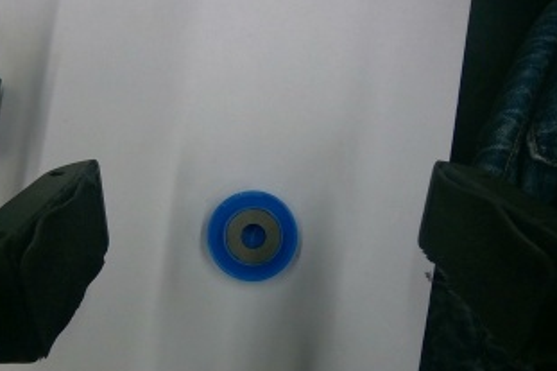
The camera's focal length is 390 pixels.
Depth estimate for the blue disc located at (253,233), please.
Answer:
Approximately 5.0 in.
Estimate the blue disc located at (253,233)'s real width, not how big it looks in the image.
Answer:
Somewhere near 1.1 in.
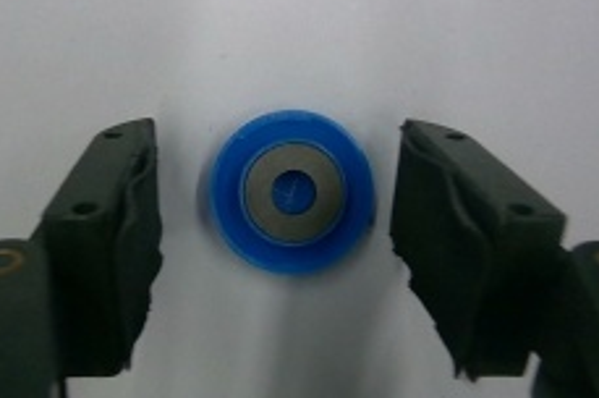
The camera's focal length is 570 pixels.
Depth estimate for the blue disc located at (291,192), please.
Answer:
Approximately 4.0 in.
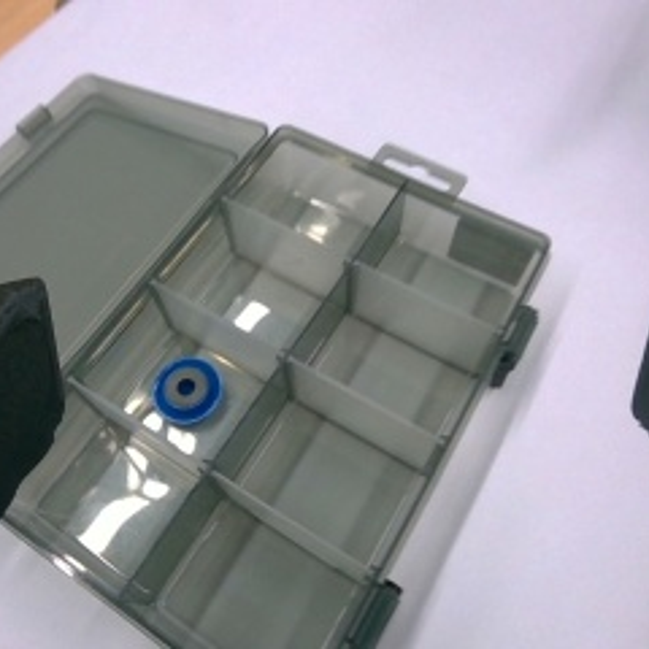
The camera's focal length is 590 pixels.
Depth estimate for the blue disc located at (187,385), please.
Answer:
Approximately 9.9 in.
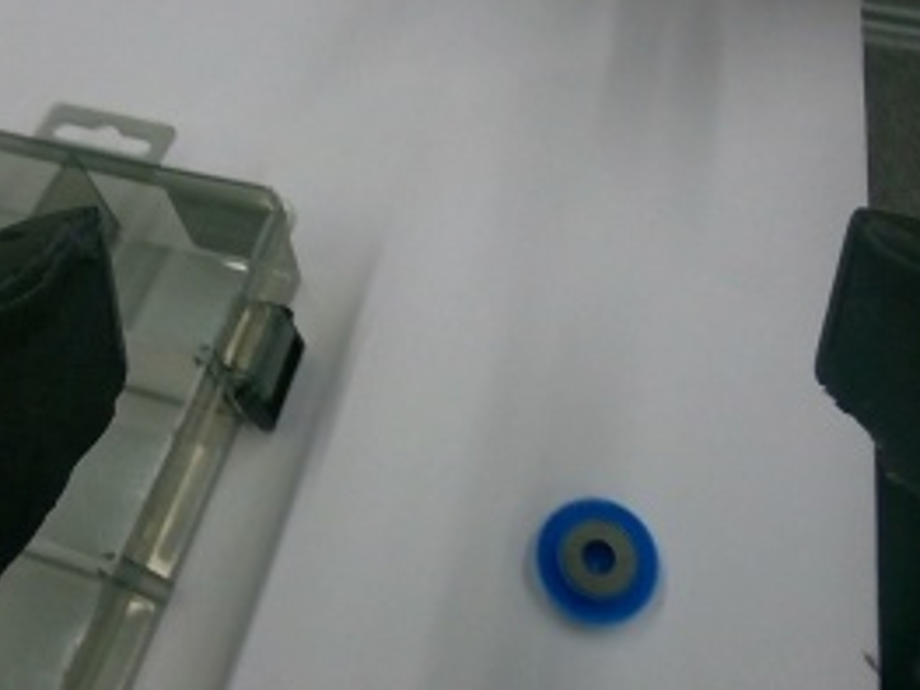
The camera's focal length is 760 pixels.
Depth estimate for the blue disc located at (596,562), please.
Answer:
Approximately 7.2 in.
